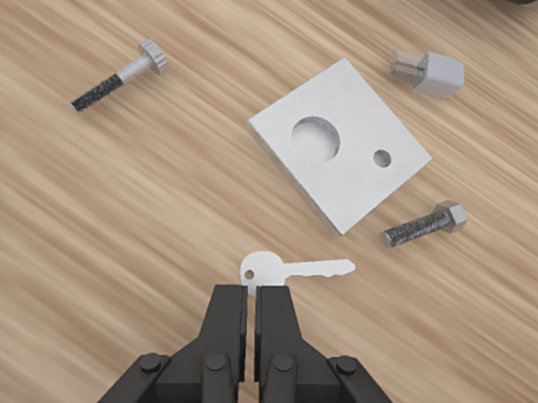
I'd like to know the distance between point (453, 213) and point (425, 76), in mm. 68 mm
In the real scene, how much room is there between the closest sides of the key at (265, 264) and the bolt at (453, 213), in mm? 15 mm
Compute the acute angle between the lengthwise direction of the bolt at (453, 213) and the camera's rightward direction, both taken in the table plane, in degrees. 20 degrees
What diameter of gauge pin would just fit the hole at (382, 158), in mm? 9 mm
